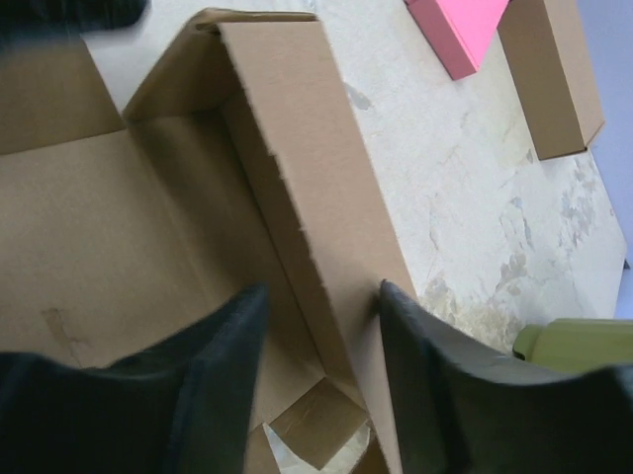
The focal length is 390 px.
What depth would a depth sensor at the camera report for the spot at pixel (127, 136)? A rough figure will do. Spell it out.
eighteen centimetres
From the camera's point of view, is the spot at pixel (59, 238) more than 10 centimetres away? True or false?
true
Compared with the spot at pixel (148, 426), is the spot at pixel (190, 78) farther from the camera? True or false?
true
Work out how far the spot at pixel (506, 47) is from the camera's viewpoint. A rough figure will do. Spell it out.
forty-three centimetres
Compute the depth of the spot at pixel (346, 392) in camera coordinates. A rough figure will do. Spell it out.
twenty-two centimetres
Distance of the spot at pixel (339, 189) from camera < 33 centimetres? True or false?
true
